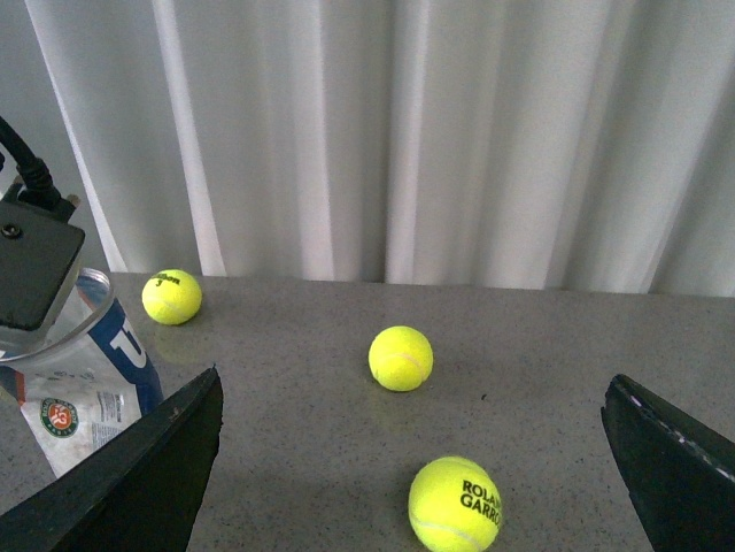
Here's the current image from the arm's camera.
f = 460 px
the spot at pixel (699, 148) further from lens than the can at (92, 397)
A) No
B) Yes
B
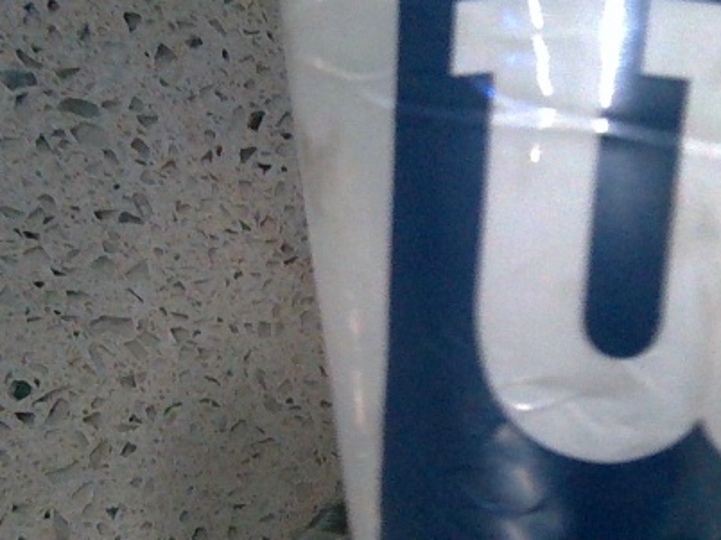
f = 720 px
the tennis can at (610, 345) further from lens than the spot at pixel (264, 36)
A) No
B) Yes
A
